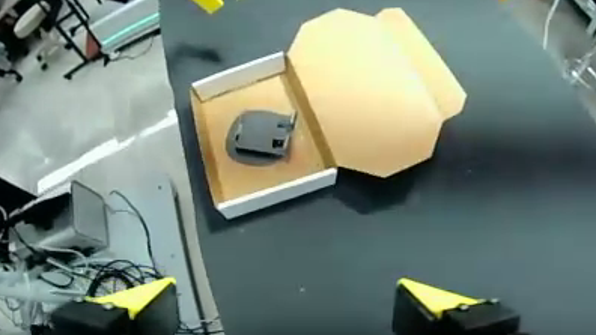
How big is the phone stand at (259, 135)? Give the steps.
Actual span ≈ 7.1 cm
Endpoints: (256, 164), (263, 112)
Apparent span = √((263 − 256)² + (164 − 112)²) = 52 px
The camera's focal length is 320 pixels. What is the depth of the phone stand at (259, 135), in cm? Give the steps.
Depth = focal length × actual span ÷ apparent span = 320 × 7.1 ÷ 52 = 43.7 cm
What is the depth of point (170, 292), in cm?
10.1
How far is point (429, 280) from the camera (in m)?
0.324
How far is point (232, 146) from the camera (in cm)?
42.4
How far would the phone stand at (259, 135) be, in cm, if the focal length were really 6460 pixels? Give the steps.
Depth = focal length × actual span ÷ apparent span = 6460 × 7.1 ÷ 52 = 882.0 cm
